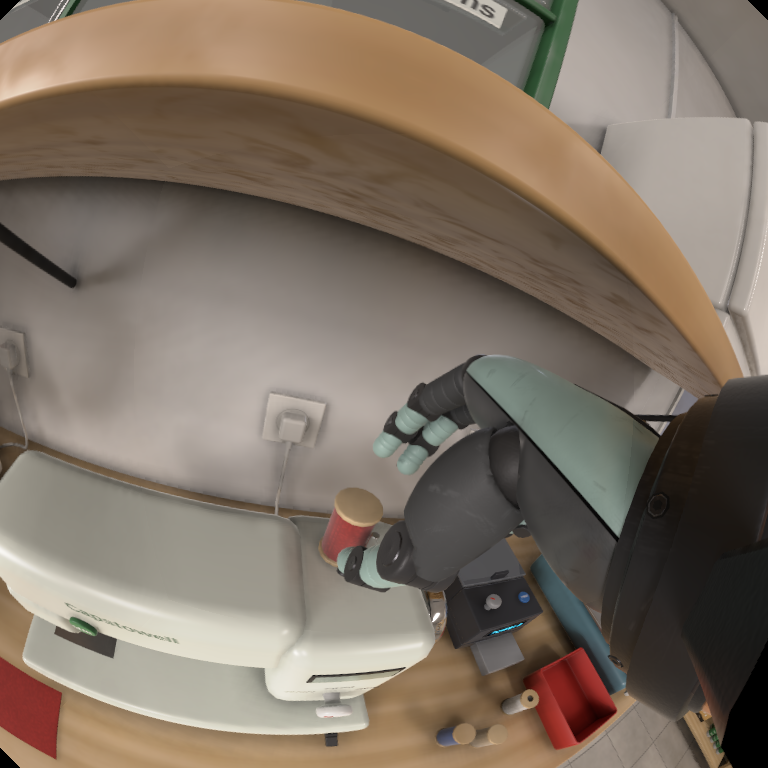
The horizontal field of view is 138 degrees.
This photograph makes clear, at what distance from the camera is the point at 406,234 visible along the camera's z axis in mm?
299

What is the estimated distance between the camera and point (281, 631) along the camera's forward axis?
135 millimetres

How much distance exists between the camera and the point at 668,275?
0.264 feet

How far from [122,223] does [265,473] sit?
1.459 feet

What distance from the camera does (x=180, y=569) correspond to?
0.454 ft

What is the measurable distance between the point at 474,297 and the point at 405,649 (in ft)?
1.390

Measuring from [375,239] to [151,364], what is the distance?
14.05 inches

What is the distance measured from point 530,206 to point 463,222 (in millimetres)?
66

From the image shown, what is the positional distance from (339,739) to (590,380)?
0.747 metres

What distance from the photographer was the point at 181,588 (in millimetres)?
128

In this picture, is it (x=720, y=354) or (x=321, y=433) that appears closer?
(x=720, y=354)

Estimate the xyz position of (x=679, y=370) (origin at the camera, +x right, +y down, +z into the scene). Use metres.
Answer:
(0.315, -0.014, 0.236)

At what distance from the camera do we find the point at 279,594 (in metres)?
0.153

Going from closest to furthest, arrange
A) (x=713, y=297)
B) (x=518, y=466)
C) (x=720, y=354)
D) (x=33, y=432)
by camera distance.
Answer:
1. (x=518, y=466)
2. (x=720, y=354)
3. (x=713, y=297)
4. (x=33, y=432)

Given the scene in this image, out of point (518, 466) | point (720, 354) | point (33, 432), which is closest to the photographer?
point (518, 466)

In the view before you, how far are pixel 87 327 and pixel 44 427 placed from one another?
27.1cm

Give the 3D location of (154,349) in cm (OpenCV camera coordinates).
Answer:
(-32.1, -4.8, 36.5)

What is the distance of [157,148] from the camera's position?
0.095 metres

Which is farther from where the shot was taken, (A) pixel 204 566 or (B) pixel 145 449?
(B) pixel 145 449

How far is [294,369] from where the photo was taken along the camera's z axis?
42.8 centimetres

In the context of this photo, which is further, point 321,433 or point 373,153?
point 321,433

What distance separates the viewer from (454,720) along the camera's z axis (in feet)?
0.833

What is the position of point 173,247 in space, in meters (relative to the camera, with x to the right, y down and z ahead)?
(-0.264, -0.171, 0.314)
